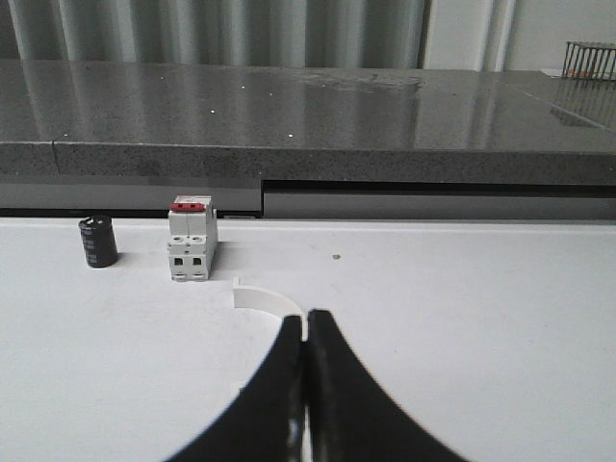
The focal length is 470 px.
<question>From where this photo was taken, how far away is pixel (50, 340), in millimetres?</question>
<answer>385</answer>
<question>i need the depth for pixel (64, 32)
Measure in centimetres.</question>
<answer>99.0</answer>
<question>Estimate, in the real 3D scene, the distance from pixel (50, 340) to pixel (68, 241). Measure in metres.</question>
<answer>0.172</answer>
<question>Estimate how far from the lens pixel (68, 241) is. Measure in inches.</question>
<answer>20.9</answer>
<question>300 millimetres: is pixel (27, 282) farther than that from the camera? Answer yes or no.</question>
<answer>Yes.</answer>
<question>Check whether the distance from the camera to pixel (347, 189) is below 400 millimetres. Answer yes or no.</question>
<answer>No.</answer>
